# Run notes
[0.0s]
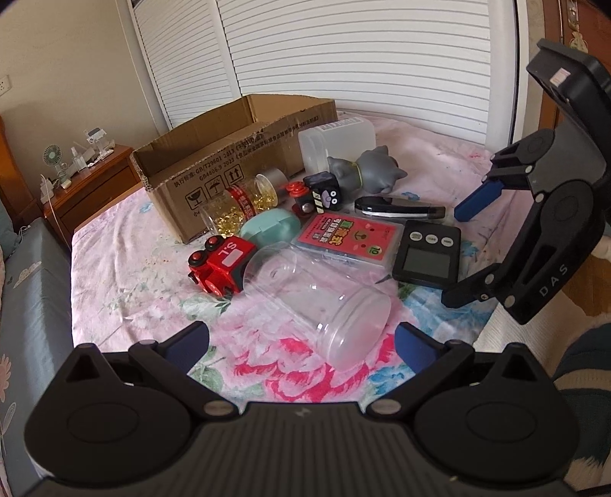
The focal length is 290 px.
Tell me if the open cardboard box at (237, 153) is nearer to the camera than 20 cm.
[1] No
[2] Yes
1
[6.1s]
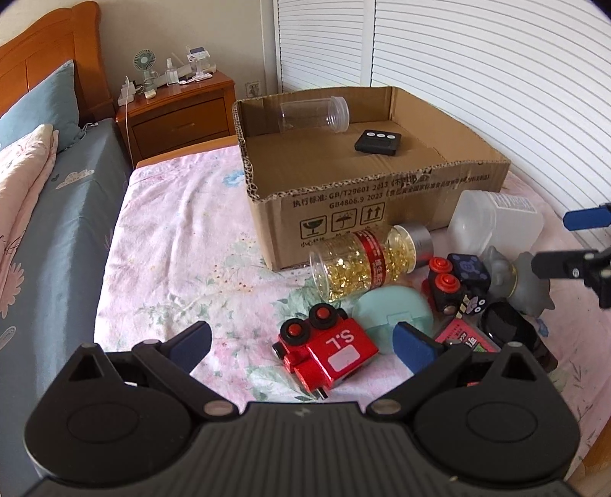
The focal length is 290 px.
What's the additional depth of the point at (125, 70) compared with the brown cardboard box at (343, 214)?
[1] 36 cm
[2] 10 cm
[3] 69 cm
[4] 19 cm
3
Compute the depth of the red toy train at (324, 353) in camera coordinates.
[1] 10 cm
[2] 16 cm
2
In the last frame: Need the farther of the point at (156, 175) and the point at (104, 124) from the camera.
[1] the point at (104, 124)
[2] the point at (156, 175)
1
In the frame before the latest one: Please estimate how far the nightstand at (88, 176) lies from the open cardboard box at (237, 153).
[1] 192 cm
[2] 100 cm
2
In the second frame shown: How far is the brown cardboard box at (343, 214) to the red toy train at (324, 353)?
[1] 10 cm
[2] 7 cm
1
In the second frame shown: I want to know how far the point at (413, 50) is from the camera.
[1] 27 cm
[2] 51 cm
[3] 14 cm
2
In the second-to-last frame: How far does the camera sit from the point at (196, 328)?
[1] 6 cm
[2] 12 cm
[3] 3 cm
2
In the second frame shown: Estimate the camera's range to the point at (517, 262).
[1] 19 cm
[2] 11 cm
1
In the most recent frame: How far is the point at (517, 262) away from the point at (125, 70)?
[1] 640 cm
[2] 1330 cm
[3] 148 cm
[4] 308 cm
3
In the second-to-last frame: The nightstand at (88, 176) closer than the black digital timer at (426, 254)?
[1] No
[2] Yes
1
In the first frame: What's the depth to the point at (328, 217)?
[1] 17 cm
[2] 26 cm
2
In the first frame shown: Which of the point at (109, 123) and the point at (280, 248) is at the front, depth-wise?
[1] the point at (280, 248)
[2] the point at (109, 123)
1
